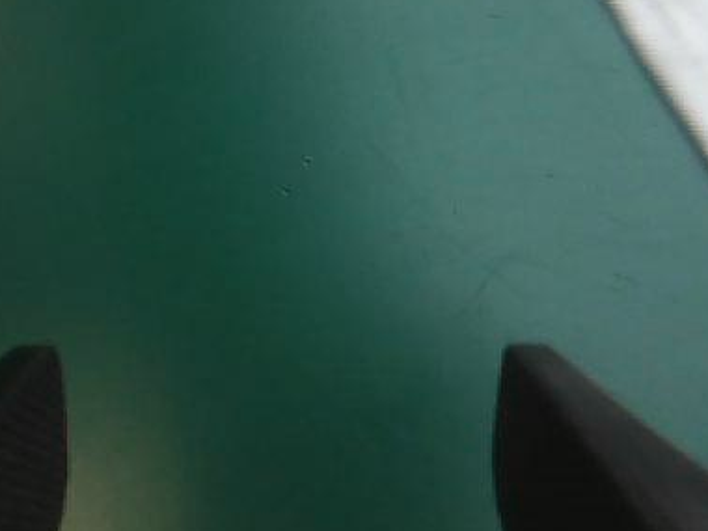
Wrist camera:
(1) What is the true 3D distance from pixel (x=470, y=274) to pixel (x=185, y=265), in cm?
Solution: 10.5 centimetres
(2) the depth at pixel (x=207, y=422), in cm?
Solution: 33.8 centimetres
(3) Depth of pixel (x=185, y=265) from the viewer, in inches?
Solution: 13.6 inches
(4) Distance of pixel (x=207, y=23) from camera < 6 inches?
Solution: No
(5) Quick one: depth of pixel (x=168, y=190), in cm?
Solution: 34.9 centimetres
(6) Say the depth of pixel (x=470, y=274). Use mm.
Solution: 335 millimetres
